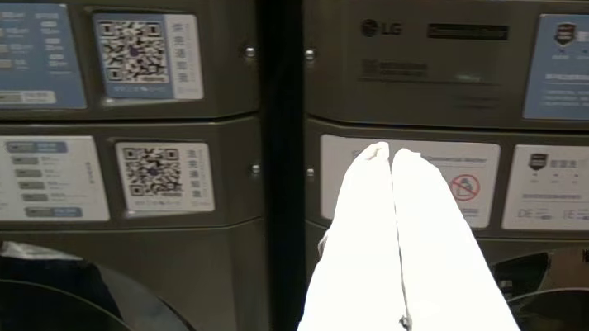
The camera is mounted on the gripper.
Question: Straight-line distance, the spot at pixel [158, 77] to the spot at pixel [159, 220]? I need it in cm. A rough figure will do.
Answer: The distance is about 17 centimetres.

Question: Which has the larger distance to the camera, the spot at pixel [61, 80] or the spot at pixel [49, 253]?
Answer: I'd go with the spot at pixel [49, 253].

Question: How far away from the viewer does the spot at pixel [158, 77] sit? I need it in cm. A rough figure will do.
Answer: That's 58 centimetres.

Question: Which has the lower depth value, the spot at pixel [510, 191] or the spot at pixel [238, 311]?
Answer: Closer: the spot at pixel [510, 191]

Question: Distance of the spot at pixel [159, 220] from camera < 30 centimetres?
Answer: No.

Question: Say the depth of the spot at pixel [287, 93]. I need it in cm. A rough figure will do.
Answer: Maybe 64 centimetres.

